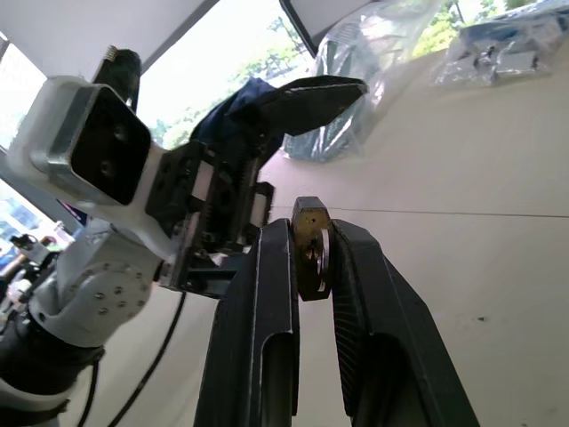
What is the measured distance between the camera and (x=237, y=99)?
171 millimetres

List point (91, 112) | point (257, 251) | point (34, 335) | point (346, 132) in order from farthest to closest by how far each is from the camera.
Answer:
point (346, 132), point (34, 335), point (91, 112), point (257, 251)

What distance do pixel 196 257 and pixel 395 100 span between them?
45.2 centimetres

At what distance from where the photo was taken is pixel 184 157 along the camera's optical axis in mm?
161

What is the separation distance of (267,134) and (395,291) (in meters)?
0.12

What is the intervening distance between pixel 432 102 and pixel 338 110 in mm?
351

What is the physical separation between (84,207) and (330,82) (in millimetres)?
120

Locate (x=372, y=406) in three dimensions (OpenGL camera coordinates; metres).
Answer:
(0.017, -0.036, -0.065)

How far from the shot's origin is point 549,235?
0.744 feet

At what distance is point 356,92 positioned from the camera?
0.15 meters

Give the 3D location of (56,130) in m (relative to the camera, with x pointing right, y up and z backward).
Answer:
(-0.082, 0.030, -0.128)

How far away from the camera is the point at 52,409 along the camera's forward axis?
22.3cm

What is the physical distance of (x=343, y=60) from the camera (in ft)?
1.76

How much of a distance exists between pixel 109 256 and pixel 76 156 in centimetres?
9.1

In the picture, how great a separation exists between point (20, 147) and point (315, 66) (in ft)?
1.69

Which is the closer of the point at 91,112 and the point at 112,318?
the point at 91,112

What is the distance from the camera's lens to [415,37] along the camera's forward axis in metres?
0.51

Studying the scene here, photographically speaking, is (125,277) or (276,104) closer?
(276,104)

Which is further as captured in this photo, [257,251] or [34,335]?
[34,335]

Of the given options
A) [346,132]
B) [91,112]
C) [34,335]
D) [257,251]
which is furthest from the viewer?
[346,132]

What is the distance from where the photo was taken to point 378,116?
52.0cm

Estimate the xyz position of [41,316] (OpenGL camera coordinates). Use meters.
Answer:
(-0.141, -0.062, -0.206)

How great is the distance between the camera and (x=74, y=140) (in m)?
0.13
